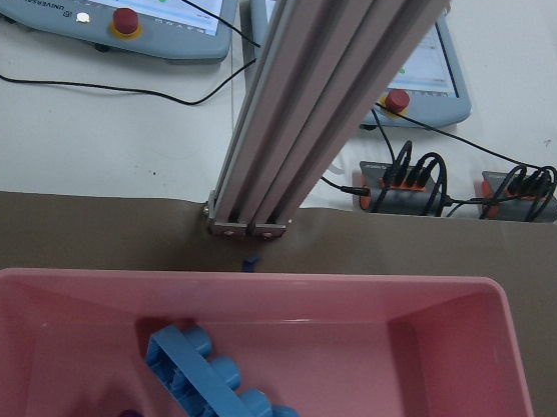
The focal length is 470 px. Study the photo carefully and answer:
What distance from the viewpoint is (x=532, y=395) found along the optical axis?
411 mm

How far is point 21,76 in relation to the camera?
1.755ft

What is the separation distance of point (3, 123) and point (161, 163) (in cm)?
17.6

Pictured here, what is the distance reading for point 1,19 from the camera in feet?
1.831

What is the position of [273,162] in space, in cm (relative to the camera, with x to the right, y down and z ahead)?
(-0.3, -2.9, 29.4)

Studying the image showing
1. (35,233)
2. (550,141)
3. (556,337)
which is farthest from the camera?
(550,141)

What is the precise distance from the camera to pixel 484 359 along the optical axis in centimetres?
33.2

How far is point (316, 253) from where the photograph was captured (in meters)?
0.413

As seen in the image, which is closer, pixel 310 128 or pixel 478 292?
pixel 310 128

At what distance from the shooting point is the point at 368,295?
1.075 ft

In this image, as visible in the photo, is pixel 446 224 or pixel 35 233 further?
pixel 446 224

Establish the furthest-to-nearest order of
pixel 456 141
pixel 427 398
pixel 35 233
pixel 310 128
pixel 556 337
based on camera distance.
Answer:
pixel 456 141 > pixel 556 337 > pixel 427 398 > pixel 35 233 > pixel 310 128

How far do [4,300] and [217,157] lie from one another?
12.86 inches

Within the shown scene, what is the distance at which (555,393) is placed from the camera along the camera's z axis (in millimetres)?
418

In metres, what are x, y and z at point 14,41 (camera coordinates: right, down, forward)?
(-0.317, -0.201, 0.551)

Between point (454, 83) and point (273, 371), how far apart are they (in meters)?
0.498

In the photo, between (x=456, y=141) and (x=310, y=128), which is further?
(x=456, y=141)

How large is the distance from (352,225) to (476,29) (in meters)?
0.531

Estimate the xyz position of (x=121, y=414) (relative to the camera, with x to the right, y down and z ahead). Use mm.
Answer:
(-107, 140, 313)

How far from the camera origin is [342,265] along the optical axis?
16.35 inches

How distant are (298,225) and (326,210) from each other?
3.2 cm

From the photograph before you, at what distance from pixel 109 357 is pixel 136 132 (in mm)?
291

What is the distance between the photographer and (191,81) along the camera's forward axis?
593 millimetres
